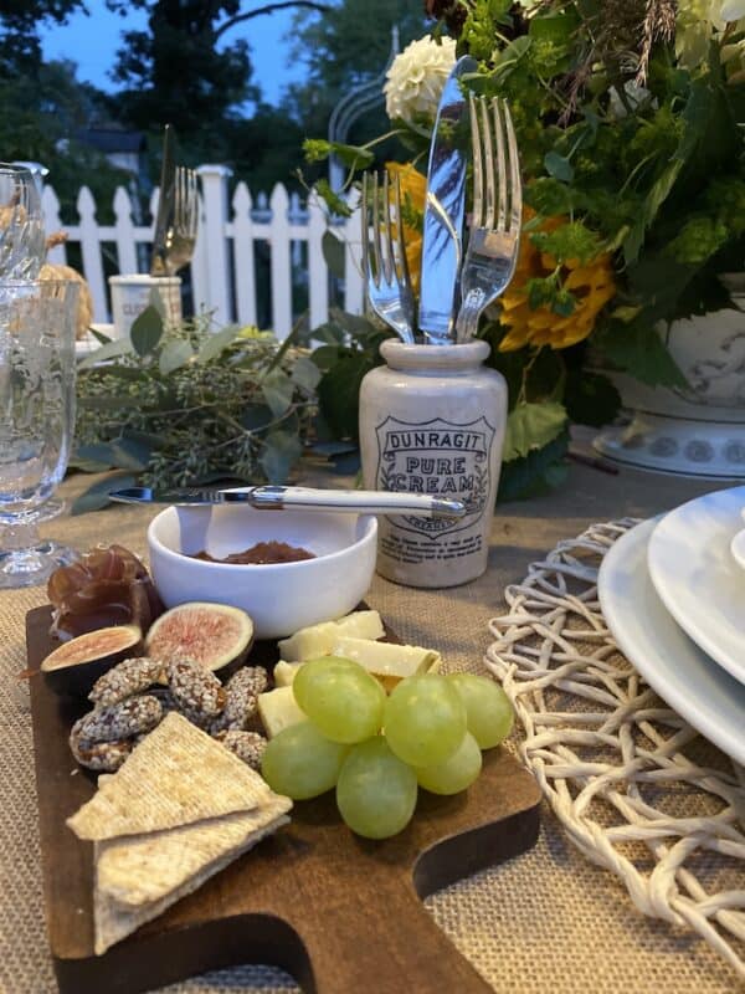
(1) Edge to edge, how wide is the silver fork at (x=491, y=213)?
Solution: Around 2.3 cm.
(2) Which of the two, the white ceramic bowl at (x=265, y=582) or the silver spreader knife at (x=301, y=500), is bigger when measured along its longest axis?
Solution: The silver spreader knife.
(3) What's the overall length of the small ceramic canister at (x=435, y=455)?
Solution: Around 11.4 cm.
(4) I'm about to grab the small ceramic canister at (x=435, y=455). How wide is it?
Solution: Around 6.5 cm.
